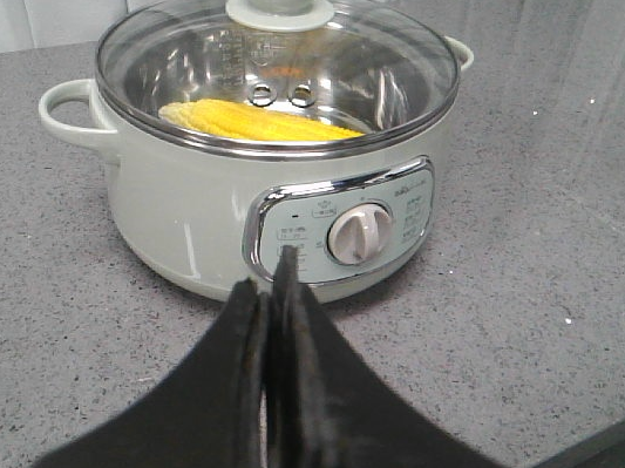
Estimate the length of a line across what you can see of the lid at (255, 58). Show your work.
Actual size: about 23.2 cm
Edge pixels: (96, 58), (455, 58)
Size in the image = 455 - 96 = 359 px
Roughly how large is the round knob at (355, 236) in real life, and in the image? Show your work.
Actual size: about 4.1 cm
Edge pixels: (329, 249), (392, 218)
Size in the image = sqrt((392 - 329)^2 + (249 - 218)^2) = 70 px
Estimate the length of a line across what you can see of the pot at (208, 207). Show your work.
Actual size: about 24.1 cm
Edge pixels: (98, 45), (430, 223)
Size in the image = sqrt((430 - 98)^2 + (223 - 45)^2) = 377 px
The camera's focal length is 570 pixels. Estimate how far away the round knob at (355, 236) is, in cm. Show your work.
Distance from the camera = focal length * actual size / size in the image = 570 * 4.1 / 70 = 33.4 cm
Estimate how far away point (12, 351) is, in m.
0.355
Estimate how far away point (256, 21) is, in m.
0.346
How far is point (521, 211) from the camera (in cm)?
47.8
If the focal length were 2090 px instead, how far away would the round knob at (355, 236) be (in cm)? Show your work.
Distance from the camera = focal length * actual size / size in the image = 2090 * 4.1 / 70 = 122.4 cm
